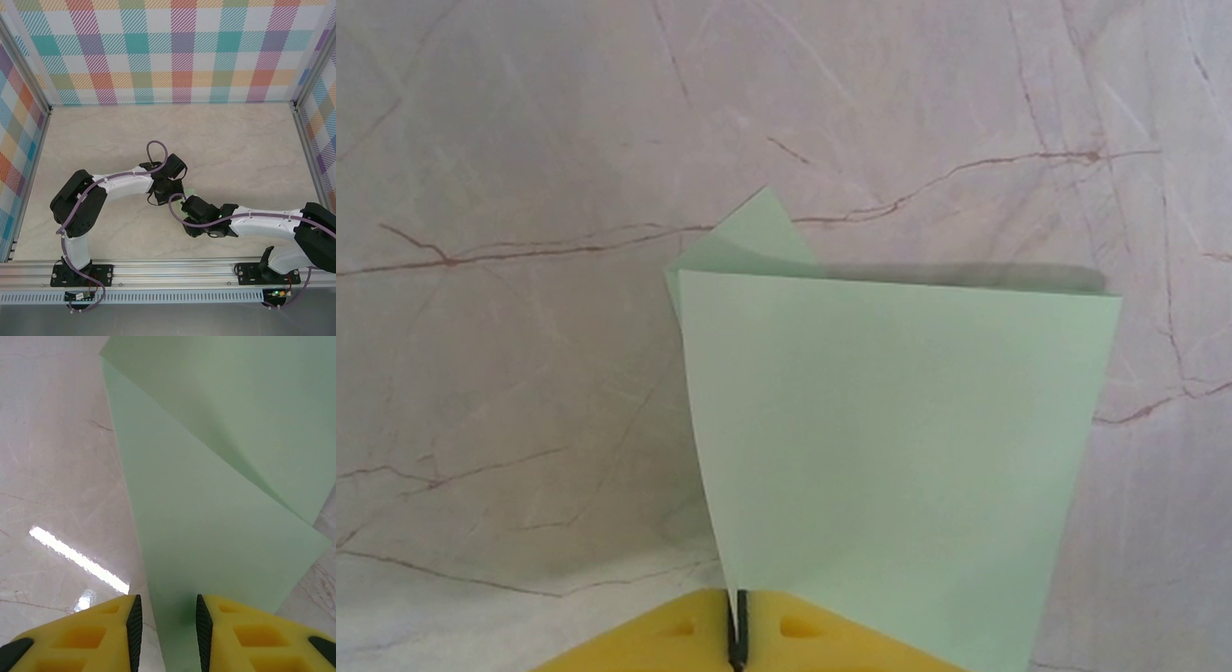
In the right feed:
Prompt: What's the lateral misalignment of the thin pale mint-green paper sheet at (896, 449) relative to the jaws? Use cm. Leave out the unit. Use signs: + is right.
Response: 2.5

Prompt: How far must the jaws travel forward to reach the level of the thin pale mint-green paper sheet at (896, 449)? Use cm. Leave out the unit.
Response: 2.8

